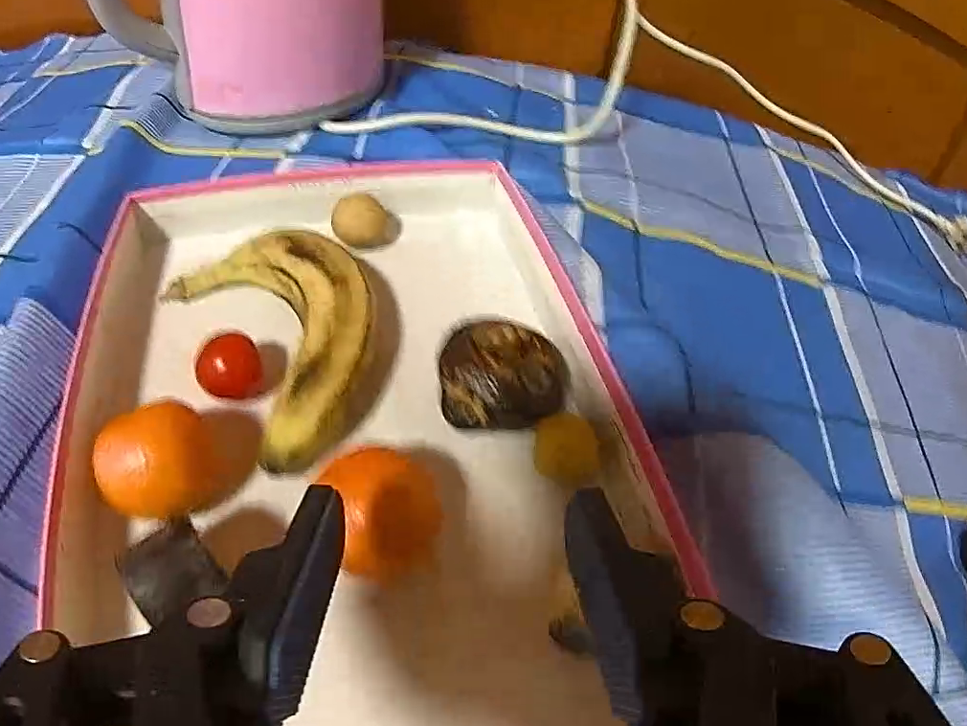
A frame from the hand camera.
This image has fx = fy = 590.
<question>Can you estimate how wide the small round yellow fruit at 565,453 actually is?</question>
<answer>2.2 centimetres</answer>
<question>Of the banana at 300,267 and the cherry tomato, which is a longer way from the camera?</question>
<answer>the banana</answer>
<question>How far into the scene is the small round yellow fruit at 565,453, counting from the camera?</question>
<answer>18.9 centimetres</answer>
